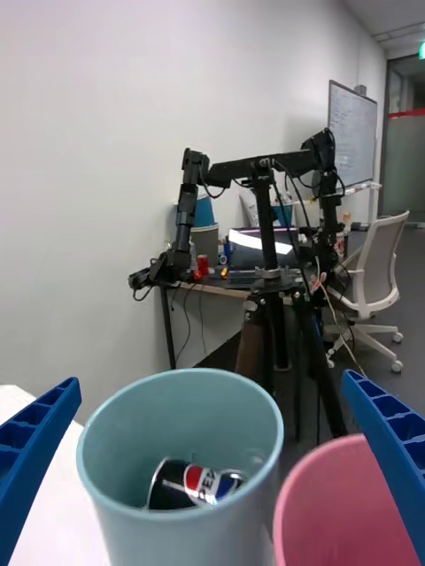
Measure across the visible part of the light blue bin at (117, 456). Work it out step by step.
True size ≈ 14.4 cm
Opposite edges: (78, 467), (277, 467)
Size in pixels = 277 − 78 = 199 px
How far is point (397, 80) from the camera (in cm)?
585.7
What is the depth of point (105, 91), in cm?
150.6
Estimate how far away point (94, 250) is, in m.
1.548
